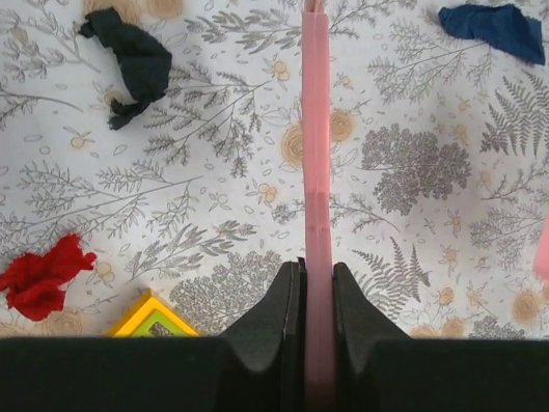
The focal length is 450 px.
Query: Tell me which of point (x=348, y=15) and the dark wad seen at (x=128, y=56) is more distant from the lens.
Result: point (x=348, y=15)
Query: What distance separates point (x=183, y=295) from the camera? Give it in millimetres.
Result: 380 millimetres
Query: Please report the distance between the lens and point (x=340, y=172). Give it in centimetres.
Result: 41.6 centimetres
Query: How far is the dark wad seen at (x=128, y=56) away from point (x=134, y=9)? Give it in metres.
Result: 0.042 metres
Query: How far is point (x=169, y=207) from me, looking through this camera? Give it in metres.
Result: 0.374 metres
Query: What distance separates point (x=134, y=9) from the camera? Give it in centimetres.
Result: 36.2 centimetres
